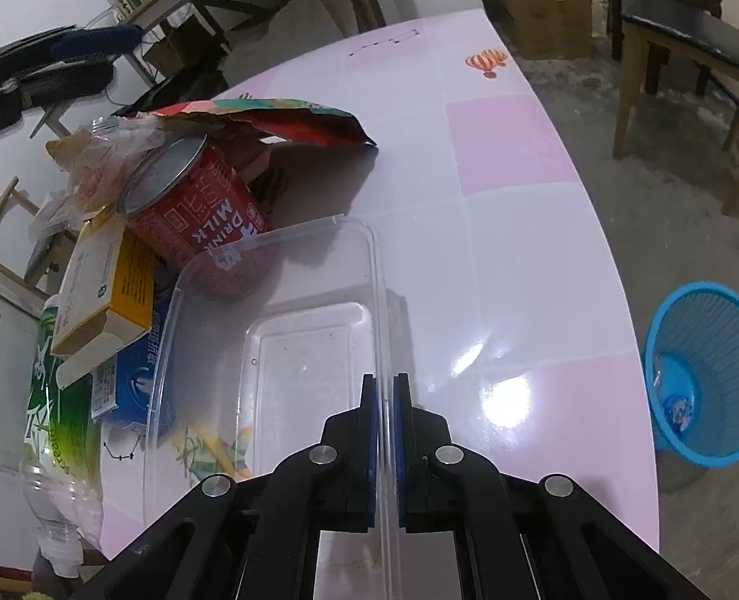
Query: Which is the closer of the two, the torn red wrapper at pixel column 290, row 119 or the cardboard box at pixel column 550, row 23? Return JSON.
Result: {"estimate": "torn red wrapper"}
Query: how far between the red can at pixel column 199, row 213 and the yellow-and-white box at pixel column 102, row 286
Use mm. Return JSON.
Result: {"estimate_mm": 66}
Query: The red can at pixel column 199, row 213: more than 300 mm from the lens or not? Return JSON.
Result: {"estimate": false}
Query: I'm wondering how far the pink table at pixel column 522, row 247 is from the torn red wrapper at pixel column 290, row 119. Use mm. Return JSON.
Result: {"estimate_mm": 138}
